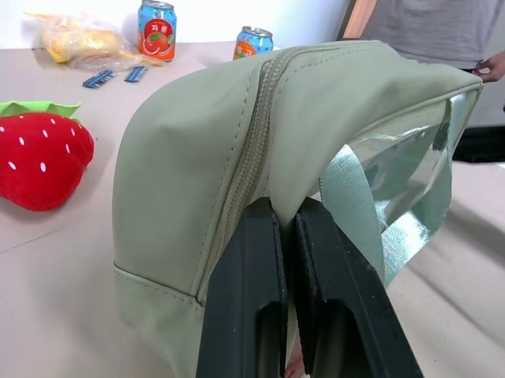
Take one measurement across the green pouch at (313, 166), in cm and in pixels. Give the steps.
Physical size: about 19.1 cm
Edges: (115, 261), (481, 87)
Size in the image = sqrt((481 - 115)^2 + (261 - 87)^2) = 405 px
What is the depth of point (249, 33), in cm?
51.9
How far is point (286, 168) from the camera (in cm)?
8.8
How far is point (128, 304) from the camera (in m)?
0.14
